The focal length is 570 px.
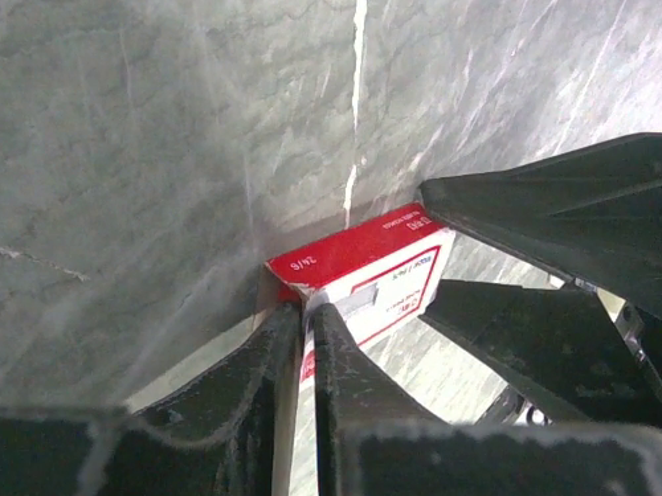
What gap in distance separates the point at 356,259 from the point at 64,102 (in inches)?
3.48

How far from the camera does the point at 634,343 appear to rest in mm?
203

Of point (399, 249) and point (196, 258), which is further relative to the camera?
point (399, 249)

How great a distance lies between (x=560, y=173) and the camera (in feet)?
0.60

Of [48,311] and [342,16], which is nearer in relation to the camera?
[48,311]

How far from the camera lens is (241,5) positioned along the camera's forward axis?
0.10 metres

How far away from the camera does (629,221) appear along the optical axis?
6.60 inches

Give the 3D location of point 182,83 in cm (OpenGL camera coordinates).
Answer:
(-2.6, 2.9, -10.1)

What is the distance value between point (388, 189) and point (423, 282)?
0.115 ft

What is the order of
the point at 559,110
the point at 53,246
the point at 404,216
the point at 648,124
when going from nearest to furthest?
1. the point at 53,246
2. the point at 404,216
3. the point at 559,110
4. the point at 648,124

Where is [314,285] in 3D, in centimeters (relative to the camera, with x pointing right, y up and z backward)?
(-0.4, -0.9, -14.3)

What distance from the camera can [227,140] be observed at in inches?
4.54

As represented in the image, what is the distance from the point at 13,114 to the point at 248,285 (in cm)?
7.3

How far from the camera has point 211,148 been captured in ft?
0.37

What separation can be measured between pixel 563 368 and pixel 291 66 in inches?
5.40

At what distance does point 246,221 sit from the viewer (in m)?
0.13

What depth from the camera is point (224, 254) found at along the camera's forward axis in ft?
0.43

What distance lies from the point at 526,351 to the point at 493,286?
0.099 ft

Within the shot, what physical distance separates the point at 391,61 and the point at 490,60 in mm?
57

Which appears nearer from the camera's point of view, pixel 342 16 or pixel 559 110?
pixel 342 16

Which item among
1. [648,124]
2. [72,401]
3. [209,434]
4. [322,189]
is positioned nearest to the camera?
[209,434]

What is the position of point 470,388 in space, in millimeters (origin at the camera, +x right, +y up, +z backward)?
(95, -95, -389)

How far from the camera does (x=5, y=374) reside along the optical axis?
0.10 metres
